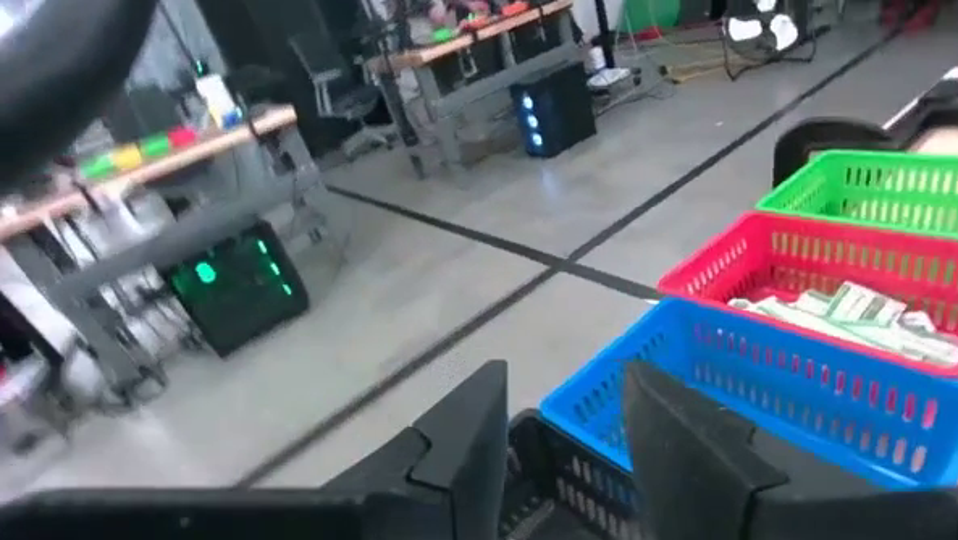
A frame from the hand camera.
**Question:** left or right of the jaws: the blue bin at <892, 421>
**Answer:** Right.

**Question:** In the end effector frame, what up/down move lines me up with the blue bin at <892, 421>? (in centimeters)
**Answer:** Down: 7.5 cm.

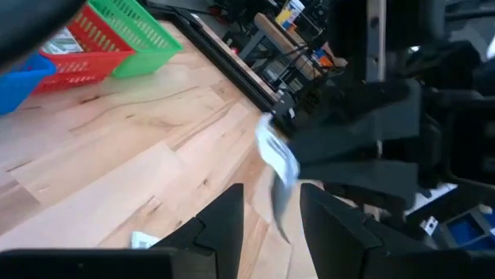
**Question:** left or right of the jaws: the blue bin at <7, 90>
**Answer:** Left.

**Question:** In the end effector frame, what up/down move lines me up with the blue bin at <7, 90>? (in centimeters)
**Answer:** Up: 3.2 cm.

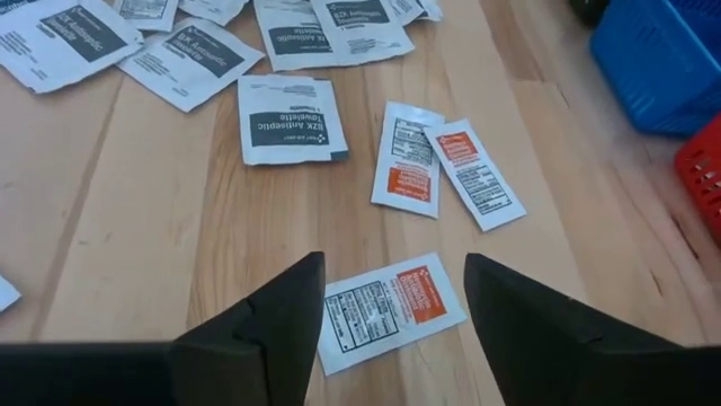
**Question:** left or right of the jaws: the blue bin at <657, 35>
**Answer:** Right.

**Question:** In the end effector frame, what up/down move lines me up with the blue bin at <657, 35>? (in centimeters)
**Answer:** Up: 7.4 cm.

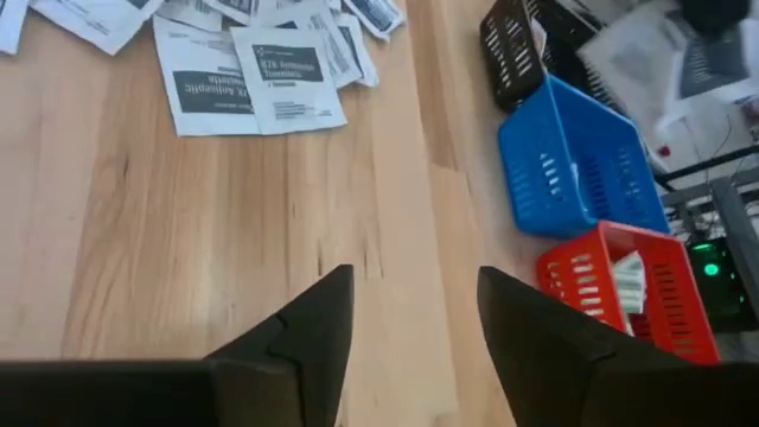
**Question:** left or right of the jaws: the white antiseptic towelette packet at <107, 21>
**Answer:** Left.

**Question:** In the end effector frame, what up/down move lines me up with the white antiseptic towelette packet at <107, 21>? (in centimeters)
**Answer:** Up: 7.5 cm.

